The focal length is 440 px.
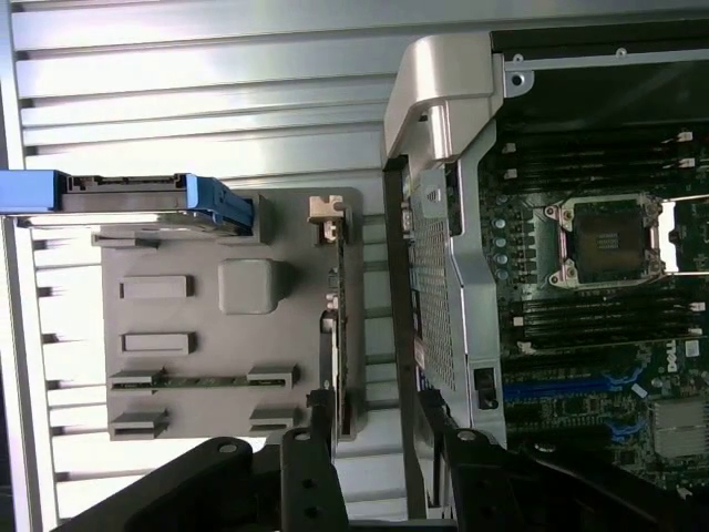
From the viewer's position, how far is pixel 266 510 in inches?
3.83

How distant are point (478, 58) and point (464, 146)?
4.1cm

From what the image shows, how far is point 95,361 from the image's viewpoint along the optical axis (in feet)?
1.217

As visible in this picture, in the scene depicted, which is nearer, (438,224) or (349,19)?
(438,224)

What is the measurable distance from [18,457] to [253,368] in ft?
0.715

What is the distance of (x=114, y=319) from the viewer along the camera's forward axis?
36.3 cm

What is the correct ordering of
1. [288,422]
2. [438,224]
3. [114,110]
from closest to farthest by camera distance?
[438,224] < [288,422] < [114,110]

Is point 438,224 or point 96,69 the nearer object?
point 438,224

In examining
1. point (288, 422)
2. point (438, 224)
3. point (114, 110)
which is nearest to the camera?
point (438, 224)

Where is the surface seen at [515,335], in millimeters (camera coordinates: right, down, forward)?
(128, 50, 343)

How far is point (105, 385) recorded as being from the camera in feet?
1.125

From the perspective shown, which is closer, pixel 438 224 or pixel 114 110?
pixel 438 224

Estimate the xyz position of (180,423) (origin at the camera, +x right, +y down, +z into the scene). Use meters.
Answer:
(-0.147, 0.129, 0.366)

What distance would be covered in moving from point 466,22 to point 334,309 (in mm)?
271

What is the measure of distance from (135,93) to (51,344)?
0.743 feet

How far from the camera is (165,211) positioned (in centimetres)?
21.6

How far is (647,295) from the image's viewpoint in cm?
35.8

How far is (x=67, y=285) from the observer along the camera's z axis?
37.0cm

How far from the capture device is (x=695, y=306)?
345 millimetres

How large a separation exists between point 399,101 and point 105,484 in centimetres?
39.1

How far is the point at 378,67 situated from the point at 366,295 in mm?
195

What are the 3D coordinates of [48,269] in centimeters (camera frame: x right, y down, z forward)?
(-26.1, -0.1, 36.9)

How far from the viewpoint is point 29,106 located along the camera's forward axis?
1.207 feet
